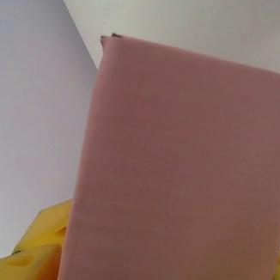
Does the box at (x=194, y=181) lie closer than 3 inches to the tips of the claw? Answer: Yep.
